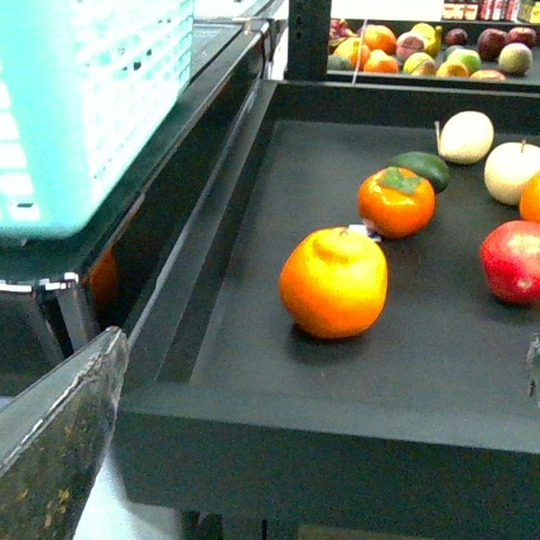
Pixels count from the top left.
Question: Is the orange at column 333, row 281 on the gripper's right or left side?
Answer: My answer: right.

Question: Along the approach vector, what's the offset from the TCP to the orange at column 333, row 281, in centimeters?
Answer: About 27.6 cm along the axis.

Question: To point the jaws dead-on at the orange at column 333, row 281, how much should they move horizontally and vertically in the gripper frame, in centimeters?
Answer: Move the gripper 3.6 cm to the right and 17.4 cm down.

